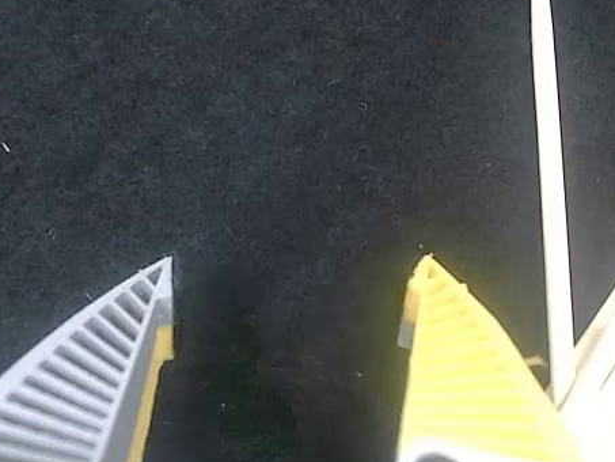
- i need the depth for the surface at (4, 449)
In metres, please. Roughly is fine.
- 0.08 metres.
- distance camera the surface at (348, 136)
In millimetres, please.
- 168 millimetres.
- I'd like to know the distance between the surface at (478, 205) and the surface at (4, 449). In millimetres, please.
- 135 millimetres.
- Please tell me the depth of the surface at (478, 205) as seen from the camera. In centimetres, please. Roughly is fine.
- 18 centimetres.
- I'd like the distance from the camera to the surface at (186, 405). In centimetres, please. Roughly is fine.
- 15 centimetres.
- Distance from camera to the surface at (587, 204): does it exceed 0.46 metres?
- No.
